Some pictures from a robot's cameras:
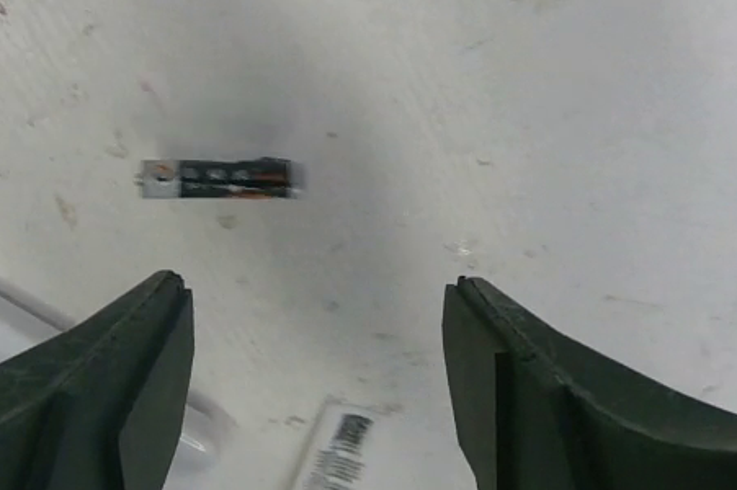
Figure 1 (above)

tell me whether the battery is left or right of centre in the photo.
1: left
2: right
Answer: 1
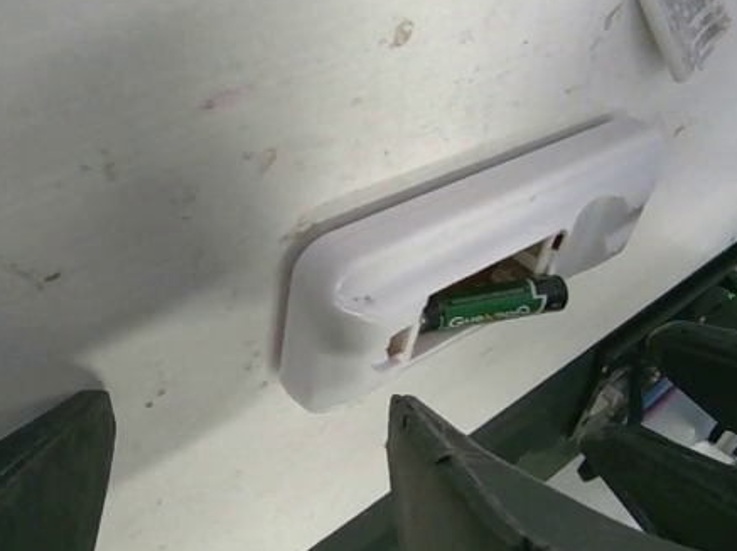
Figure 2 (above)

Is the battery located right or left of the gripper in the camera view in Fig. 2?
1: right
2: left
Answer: 1
